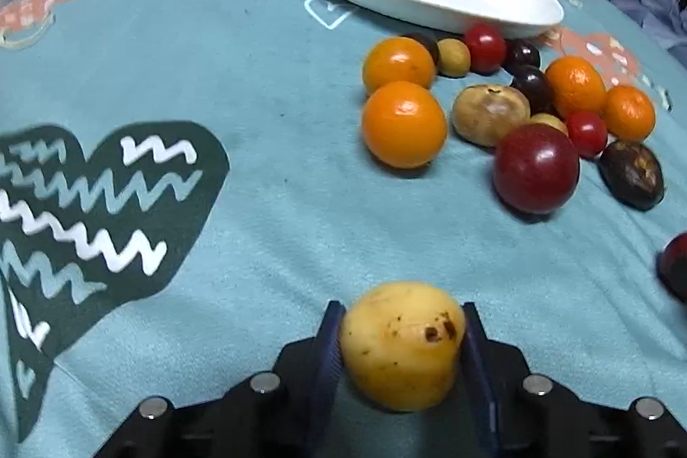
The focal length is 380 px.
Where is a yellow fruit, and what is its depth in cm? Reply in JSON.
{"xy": [404, 346], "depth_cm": 9.4}
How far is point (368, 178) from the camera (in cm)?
16.8
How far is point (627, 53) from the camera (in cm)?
36.1
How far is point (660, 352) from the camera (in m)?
0.13
